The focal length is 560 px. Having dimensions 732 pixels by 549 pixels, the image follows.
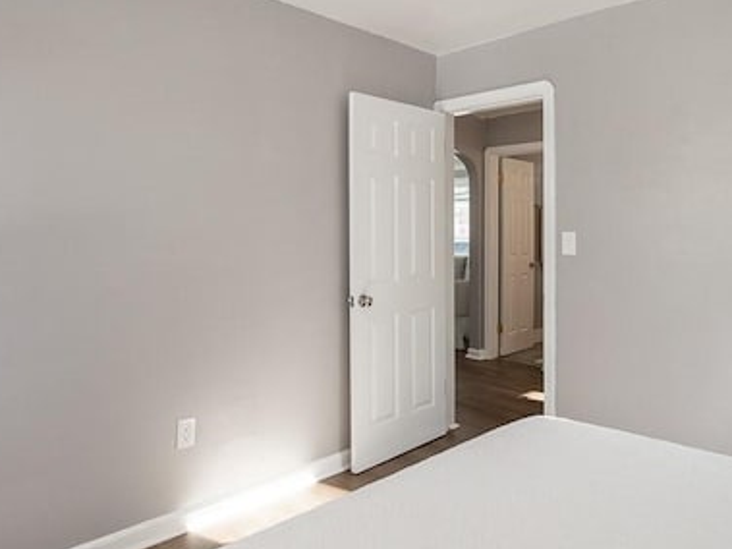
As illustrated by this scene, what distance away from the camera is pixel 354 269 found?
3.00 meters

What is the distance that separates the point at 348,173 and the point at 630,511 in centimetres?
221

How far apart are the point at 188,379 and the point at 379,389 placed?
1047 mm

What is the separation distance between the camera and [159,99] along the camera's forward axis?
7.81ft

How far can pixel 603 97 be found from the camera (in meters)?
2.69

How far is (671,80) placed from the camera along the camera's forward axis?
8.00 feet

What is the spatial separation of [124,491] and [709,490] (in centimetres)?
210

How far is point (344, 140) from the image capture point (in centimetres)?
302

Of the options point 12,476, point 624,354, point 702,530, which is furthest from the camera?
point 624,354

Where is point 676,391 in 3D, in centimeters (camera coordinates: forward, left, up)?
(251, -146, -55)

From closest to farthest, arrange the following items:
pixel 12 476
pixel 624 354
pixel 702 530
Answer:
pixel 702 530
pixel 12 476
pixel 624 354

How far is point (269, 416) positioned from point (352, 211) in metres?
1.09

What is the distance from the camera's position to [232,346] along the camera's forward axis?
266 cm

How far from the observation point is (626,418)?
107 inches

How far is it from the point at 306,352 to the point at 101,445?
964 mm

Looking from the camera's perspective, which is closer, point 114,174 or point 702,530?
point 702,530

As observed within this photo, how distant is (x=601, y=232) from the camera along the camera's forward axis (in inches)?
108

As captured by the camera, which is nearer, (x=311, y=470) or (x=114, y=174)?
(x=114, y=174)

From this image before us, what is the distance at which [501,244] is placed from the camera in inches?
216

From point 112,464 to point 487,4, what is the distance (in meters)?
2.61

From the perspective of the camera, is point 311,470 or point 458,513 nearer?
point 458,513

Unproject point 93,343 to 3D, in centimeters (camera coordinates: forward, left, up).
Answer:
(228, 100, -25)

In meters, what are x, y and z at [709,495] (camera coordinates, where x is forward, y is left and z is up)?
(1.22, -0.78, -0.50)
